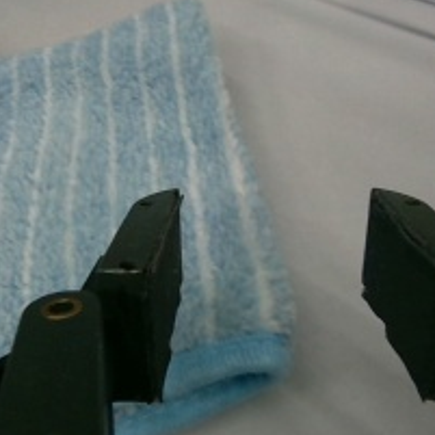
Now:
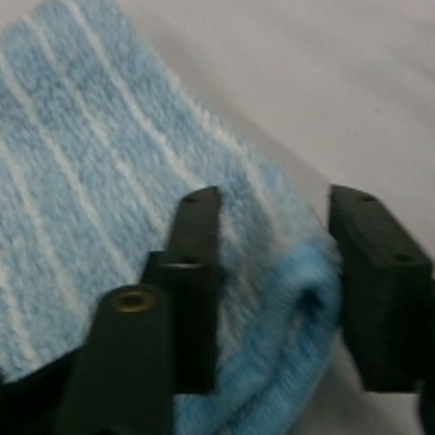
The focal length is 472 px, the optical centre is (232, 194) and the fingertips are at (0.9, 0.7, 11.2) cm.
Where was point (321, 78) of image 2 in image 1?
[237, 9]
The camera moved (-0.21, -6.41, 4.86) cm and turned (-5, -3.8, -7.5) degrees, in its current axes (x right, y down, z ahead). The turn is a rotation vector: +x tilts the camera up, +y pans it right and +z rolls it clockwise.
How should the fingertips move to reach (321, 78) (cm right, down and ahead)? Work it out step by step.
Same point in image 1: (237, 9)
Lens distortion: small
Corrected for the turn = (237, 9) rotated by (5, 3.8, 7.5) degrees = (297, -37)
Parallax in y = -37 - 78 = -115 px
Pixels from centre = -37 - 194 = -231 px
Depth = (focal length × move down - pixels from centre × move ahead) / parallax = (472 × (-6.41) - (-231) × 4.86) / (-115) = (-3025.52 - (-1122.66)) / (-115) = -1902.86 / (-115) = 16.5 cm
Right of the camera = (x - centre x) × depth / focal length = (321 - 232) × 16.5 / 472 = 3.1 cm
Down from the camera = (y - centre y) × depth / focal length = (78 - 194) × 16.5 / 472 = -4.1 cm
Offset = (right, down, depth) - fingertips = (3.1, -4.1, 16.5) - (0.9, 0.7, 11.2) = (2.2, -4.8, 5.3) cm
Would closing now pinch that exact spot? no
